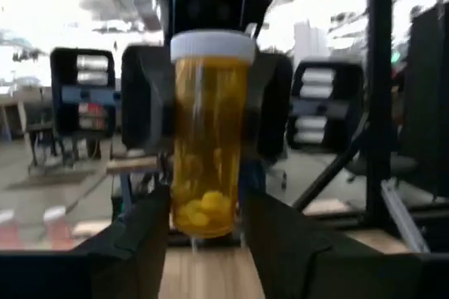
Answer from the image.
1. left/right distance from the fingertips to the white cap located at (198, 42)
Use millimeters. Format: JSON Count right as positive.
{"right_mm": -6}
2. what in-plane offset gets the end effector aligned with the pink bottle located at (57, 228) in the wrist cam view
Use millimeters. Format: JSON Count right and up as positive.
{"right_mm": -175, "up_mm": -154}
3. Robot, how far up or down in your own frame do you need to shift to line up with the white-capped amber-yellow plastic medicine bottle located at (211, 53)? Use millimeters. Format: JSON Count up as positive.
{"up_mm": 55}
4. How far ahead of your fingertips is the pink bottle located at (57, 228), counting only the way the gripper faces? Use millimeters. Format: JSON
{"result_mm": 191}
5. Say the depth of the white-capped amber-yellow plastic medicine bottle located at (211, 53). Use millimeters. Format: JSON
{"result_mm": 89}
